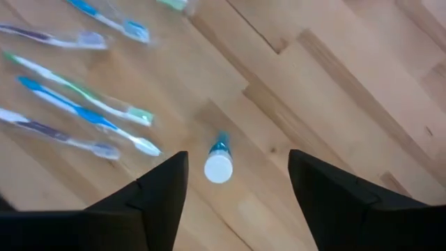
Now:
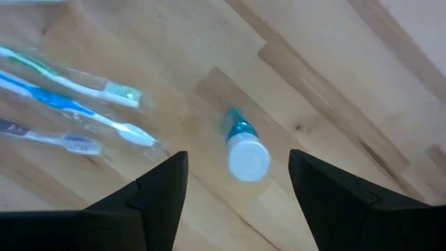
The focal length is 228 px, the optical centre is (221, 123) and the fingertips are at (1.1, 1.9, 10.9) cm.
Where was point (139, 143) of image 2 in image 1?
[149, 153]
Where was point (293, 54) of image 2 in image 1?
[270, 94]
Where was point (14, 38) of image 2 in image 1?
[69, 72]
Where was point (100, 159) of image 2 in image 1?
[118, 163]
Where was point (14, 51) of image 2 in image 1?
[69, 81]
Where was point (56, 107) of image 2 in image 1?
[91, 122]
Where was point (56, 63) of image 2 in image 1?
[96, 91]
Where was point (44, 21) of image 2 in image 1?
[91, 61]
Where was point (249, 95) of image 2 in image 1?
[235, 123]
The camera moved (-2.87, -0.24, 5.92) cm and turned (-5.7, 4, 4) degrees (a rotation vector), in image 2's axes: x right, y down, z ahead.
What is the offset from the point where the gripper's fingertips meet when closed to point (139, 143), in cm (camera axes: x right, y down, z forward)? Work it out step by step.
Same point in image 1: (149, 153)
Lens distortion: small
Without the rotation = (149, 153) rotated by (5.7, -4, -4) degrees = (133, 136)
Disparity in y = 136 − 143 = -7 px, too small to triangulate
Depth by eye ≈ 19.9 cm
Right of the camera = (x − centre x) × depth ÷ focal length = (139 − 221) × 19.9 ÷ 228 = -7.2 cm
Down from the camera = (y − centre y) × depth ÷ focal length = (143 − 123) × 19.9 ÷ 228 = 1.7 cm
Offset = (right, down, depth) − fingertips = (-7.2, 1.7, 19.9) − (1.1, 1.9, 10.9) = (-8.3, -0.2, 9.0) cm
Would the fingertips close on that exact spot? no
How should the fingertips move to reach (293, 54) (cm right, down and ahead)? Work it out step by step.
Same point in image 1: (270, 94)
Lens distortion: small
Without the rotation = (270, 94) rotated by (5.7, -4, -4) degrees = (251, 68)
Disparity in x = 251 − 293 = -42 px
Pixels from centre = 251 − 221 = 30 px
Depth = (focal length × move right − pixels from centre × move ahead) ÷ disparity = (228 × (-2.87) − 30 × 5.92) ÷ (-42) = (-654.36 − 177.6) ÷ (-42) = -831.96 ÷ (-42) = 19.8 cm
Right of the camera = (x − centre x) × depth ÷ focal length = (293 − 221) × 19.8 ÷ 228 = 6.3 cm
Down from the camera = (y − centre y) × depth ÷ focal length = (54 − 123) × 19.8 ÷ 228 = -6.0 cm
Offset = (right, down, depth) − fingertips = (6.3, -6.0, 19.8) − (1.1, 1.9, 10.9) = (5.2, -7.9, 8.9) cm
Would the fingertips close on that exact spot? no
